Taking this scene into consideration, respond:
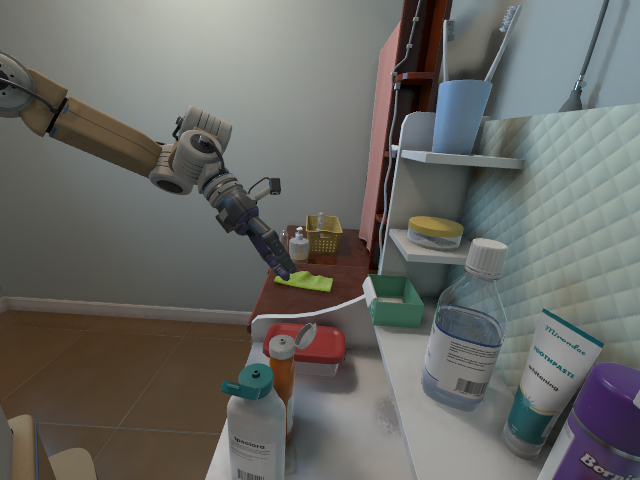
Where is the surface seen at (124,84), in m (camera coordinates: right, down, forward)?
(-1.023, -0.814, 1.476)

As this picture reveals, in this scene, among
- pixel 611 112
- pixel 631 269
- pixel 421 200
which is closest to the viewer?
pixel 631 269

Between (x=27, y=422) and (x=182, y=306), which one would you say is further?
(x=182, y=306)

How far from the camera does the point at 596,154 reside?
293 millimetres

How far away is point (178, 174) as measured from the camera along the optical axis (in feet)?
1.508

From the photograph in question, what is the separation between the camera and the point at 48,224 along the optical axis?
1.744 metres

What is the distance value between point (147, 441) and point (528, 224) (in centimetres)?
155.4

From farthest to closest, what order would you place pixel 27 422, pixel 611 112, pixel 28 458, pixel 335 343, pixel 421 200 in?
pixel 27 422 → pixel 28 458 → pixel 335 343 → pixel 421 200 → pixel 611 112

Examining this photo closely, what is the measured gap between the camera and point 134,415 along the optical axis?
1.289 meters

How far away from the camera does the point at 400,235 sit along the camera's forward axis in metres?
0.535

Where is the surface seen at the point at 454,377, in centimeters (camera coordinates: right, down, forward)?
(16.5, 16.8, 34.5)

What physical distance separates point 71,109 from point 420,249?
0.667 meters

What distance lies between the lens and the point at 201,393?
141.9 centimetres

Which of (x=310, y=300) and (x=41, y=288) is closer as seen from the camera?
(x=310, y=300)

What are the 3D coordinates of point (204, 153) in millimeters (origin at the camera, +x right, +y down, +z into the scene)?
(-179, -134, 437)

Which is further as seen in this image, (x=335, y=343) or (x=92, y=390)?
(x=92, y=390)

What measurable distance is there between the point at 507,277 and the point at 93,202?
6.869 feet

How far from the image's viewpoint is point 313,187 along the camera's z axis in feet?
5.372

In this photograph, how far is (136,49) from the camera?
1.422 metres

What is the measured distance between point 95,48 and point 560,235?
6.662 feet

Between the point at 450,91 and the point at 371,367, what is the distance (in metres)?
0.546

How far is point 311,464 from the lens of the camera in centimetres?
42.9

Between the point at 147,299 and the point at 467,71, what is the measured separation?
2160 millimetres
